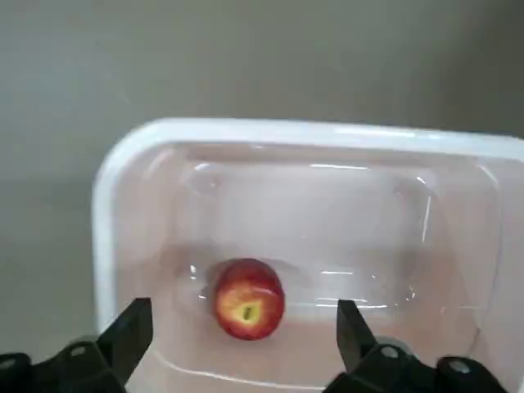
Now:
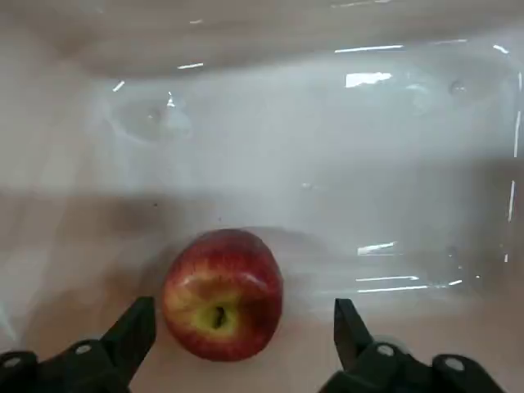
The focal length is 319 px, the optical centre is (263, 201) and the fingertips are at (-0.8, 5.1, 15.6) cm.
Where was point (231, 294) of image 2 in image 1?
[258, 300]
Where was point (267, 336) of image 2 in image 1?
[274, 327]
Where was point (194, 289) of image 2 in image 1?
[236, 296]
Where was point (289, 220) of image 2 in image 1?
[287, 256]
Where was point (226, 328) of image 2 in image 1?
[252, 320]
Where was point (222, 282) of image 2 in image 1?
[253, 293]
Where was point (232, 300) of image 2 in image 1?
[257, 304]
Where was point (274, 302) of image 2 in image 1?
[280, 307]
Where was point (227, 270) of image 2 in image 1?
[257, 286]
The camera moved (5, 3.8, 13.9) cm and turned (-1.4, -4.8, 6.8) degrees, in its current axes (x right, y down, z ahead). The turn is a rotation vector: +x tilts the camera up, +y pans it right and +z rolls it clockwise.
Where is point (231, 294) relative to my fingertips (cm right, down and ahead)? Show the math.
Same point in image 1: (258, 300)
Lens distortion: small
With the camera's turn undone = (258, 300) rotated by (1.4, 4.8, -6.8) degrees = (296, 290)
Parallax in x = 296 - 231 = 65 px
Pixels from centre = 296 - 263 = 33 px
Depth = (focal length * move right - pixels from centre * move ahead) / parallax = (319 * 5 - 33 * 13.9) / 65 = (1595 - 458.7) / 65 = 1136.3 / 65 = 17.5 cm
Right of the camera = (x - centre x) * depth / focal length = (231 - 263) * 17.5 / 319 = -1.8 cm
Down from the camera = (y - centre y) * depth / focal length = (294 - 201) * 17.5 / 319 = 5.1 cm
From the fingertips = (right, down, depth) - fingertips = (-1.8, 5.1, 17.5) - (-0.8, 5.1, 15.6) = (-1.0, 0.0, 1.9) cm
Between the fingers? no
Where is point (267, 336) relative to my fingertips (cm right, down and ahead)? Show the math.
Same point in image 1: (274, 327)
Lens distortion: small
With the camera's turn undone = (274, 327) rotated by (1.4, 4.8, -6.8) degrees = (315, 315)
Parallax in x = 315 - 267 = 48 px
Pixels from centre = 315 - 263 = 52 px
Depth = (focal length * move right - pixels from centre * move ahead) / parallax = (319 * 5 - 52 * 13.9) / 48 = (1595 - 722.8) / 48 = 872.2 / 48 = 18.2 cm
Right of the camera ≈ 0.2 cm
Down from the camera ≈ 7.9 cm
From the fingertips = (right, down, depth) - fingertips = (0.2, 7.9, 18.2) - (-0.8, 5.1, 15.6) = (1.0, 2.8, 2.6) cm
Between the fingers? no
